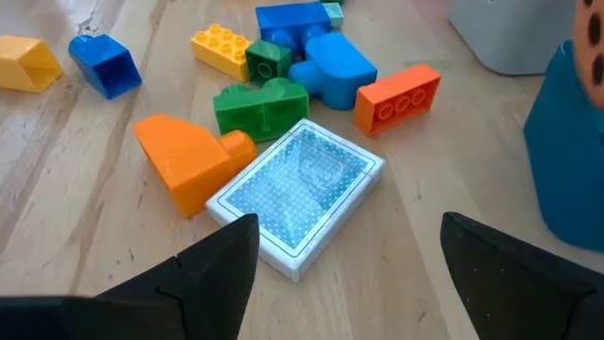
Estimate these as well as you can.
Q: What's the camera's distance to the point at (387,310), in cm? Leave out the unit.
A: 17.1
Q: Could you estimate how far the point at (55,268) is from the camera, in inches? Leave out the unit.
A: 7.4
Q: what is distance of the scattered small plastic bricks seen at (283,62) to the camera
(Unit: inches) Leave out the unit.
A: 10.6
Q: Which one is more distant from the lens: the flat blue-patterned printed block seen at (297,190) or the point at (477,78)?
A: point at (477,78)
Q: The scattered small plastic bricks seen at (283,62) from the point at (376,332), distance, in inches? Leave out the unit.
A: 7.9
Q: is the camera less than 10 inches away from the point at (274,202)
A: yes
